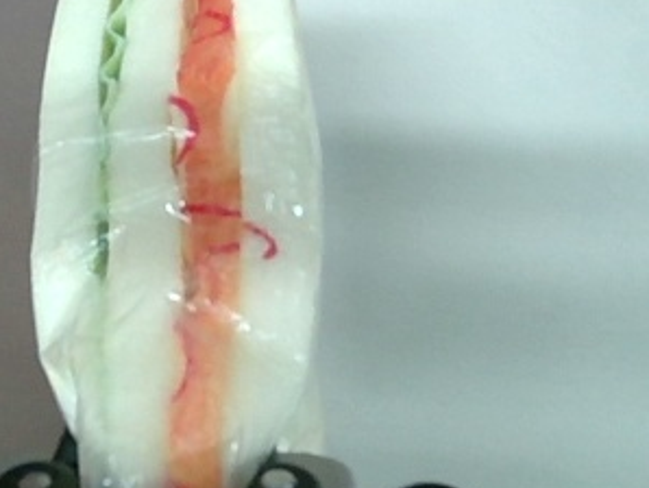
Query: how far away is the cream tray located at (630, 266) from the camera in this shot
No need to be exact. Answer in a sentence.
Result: The camera is separated from the cream tray located at (630, 266) by 15in.
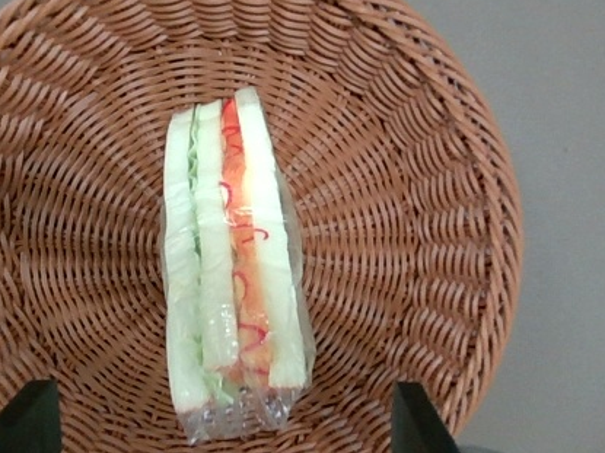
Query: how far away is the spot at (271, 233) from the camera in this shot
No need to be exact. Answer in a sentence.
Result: The camera is separated from the spot at (271, 233) by 9in.
